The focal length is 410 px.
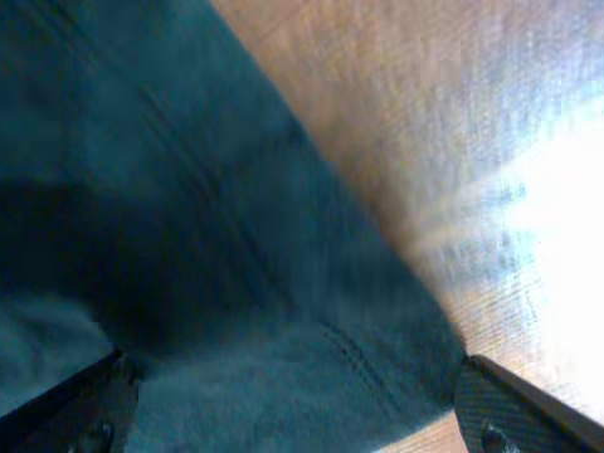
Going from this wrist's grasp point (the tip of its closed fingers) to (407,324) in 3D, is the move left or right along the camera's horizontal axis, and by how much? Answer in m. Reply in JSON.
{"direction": "right", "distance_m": 0.027}

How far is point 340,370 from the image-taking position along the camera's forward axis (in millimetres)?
105

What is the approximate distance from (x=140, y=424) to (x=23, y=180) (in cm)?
7.4

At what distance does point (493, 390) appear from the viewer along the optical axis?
7.8 cm

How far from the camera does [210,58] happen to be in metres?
0.081

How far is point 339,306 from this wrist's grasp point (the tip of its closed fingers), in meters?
0.019

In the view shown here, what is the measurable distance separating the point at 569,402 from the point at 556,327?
22 millimetres

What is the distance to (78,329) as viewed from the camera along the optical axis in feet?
0.341

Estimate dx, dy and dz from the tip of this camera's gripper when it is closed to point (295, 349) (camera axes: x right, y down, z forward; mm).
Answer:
(0, -3, 9)

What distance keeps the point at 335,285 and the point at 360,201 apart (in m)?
0.021

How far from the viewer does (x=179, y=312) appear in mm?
100

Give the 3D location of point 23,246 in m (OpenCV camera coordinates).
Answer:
(-0.067, 0.005, 0.096)

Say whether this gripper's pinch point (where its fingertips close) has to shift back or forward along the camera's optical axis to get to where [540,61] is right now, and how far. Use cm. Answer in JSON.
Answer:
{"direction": "back", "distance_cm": 1.8}

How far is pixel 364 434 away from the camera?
0.110m

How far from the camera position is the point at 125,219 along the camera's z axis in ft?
0.306

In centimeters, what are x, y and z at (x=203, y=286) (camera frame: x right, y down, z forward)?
(-2.4, 1.4, 9.8)

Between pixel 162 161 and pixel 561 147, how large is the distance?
0.271ft

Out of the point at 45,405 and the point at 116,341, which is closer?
the point at 45,405

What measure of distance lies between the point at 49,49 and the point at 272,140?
1.94 inches

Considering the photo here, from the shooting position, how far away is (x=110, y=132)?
0.087 metres

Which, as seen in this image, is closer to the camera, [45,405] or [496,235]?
[45,405]

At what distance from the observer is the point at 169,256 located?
9.5 cm

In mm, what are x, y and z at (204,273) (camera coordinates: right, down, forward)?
(-23, 11, 97)
